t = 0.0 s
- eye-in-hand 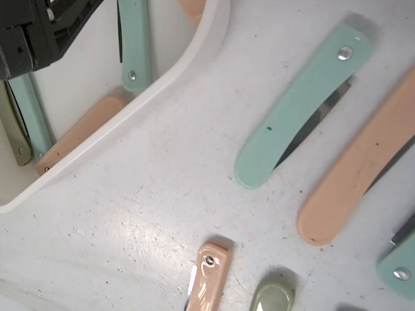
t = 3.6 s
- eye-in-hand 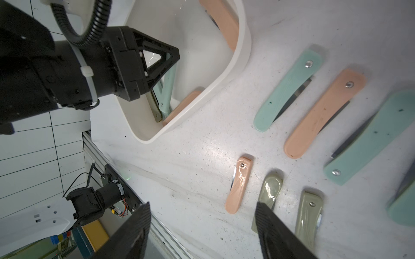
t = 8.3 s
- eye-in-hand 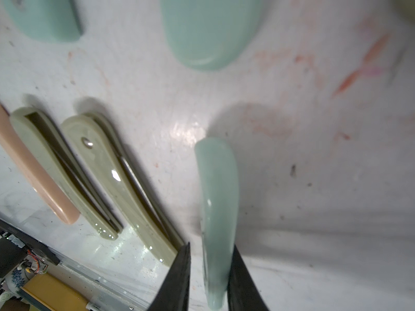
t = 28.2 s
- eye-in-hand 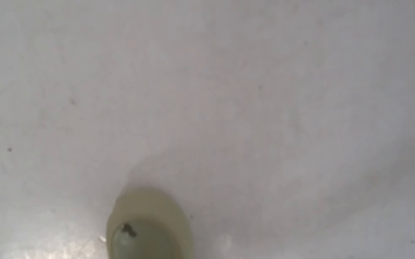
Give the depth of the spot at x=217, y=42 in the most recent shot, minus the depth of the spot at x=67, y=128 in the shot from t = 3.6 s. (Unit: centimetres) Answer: -49.2 centimetres
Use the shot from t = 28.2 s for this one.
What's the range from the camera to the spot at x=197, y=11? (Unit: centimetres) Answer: 6.3 centimetres
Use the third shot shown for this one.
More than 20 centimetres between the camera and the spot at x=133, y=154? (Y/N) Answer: N
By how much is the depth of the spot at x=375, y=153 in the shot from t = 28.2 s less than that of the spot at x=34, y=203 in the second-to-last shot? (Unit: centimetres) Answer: 11.8 centimetres
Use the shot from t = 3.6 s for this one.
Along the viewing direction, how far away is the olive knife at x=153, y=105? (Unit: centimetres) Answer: 29.8 centimetres
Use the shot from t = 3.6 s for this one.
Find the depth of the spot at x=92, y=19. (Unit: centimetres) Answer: 10.3 centimetres
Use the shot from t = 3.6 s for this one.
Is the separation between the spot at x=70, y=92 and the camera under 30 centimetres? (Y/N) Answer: Y
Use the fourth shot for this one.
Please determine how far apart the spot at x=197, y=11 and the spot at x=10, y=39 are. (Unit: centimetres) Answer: 4.1 centimetres
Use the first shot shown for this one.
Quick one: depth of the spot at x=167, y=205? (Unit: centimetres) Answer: 24.9 centimetres
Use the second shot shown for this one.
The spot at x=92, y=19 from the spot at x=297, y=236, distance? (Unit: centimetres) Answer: 30.0 centimetres
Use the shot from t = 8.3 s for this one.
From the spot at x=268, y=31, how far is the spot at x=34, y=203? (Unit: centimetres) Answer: 27.3 centimetres
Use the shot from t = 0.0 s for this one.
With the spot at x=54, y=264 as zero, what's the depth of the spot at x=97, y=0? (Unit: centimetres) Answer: -10.4 centimetres
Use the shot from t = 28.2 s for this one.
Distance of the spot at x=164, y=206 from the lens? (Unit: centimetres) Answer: 7.2 centimetres
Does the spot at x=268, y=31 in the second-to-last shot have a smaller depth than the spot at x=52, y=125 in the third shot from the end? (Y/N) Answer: Y
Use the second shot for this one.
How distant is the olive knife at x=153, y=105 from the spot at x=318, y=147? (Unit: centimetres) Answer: 27.5 centimetres
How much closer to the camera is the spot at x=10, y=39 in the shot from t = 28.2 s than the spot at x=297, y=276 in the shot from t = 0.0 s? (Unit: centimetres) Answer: 17.0 centimetres
